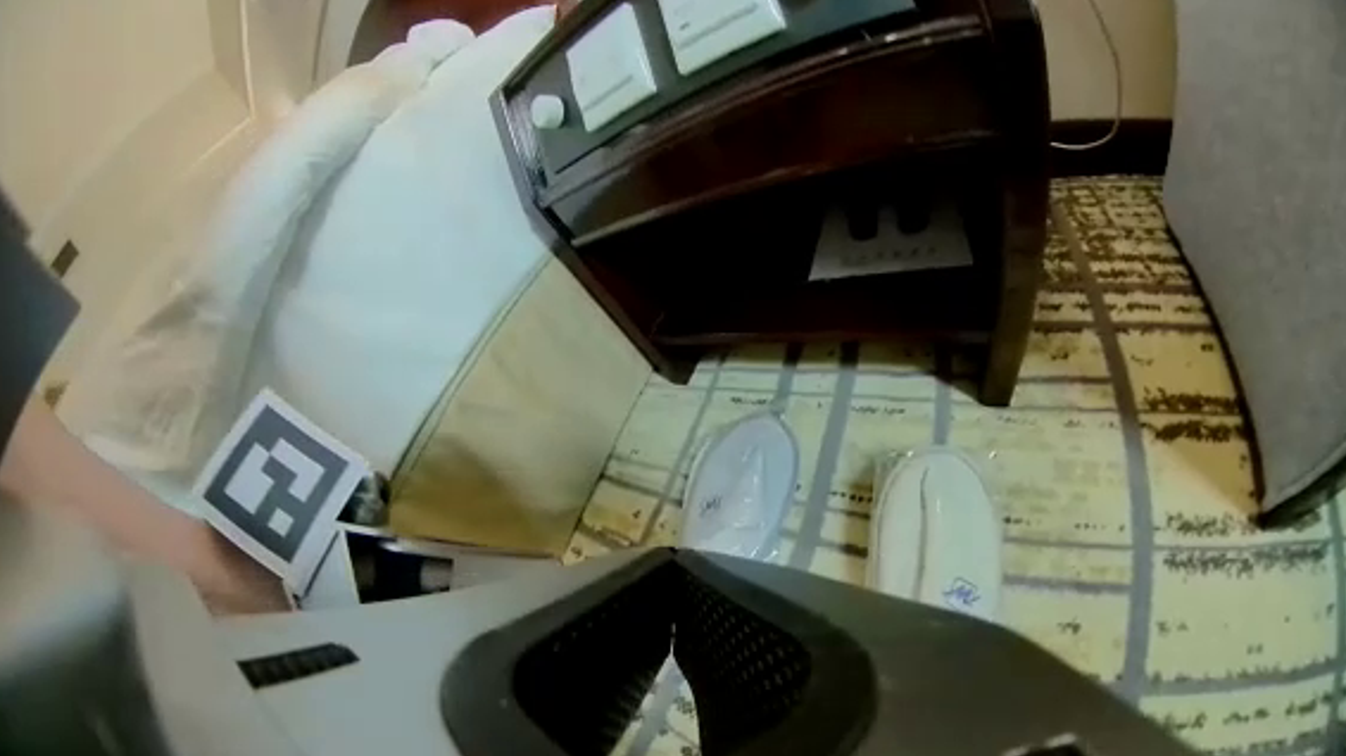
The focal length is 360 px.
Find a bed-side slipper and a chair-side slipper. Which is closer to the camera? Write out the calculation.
Bed-side slipper: at (738, 481), depth ≈ 37.8 cm
Chair-side slipper: at (935, 519), depth ≈ 25.7 cm
Comparison: 25.7 < 37.8
Answer: chair-side slipper
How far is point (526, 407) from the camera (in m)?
0.467
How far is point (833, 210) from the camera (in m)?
0.501
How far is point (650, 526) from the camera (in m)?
0.478
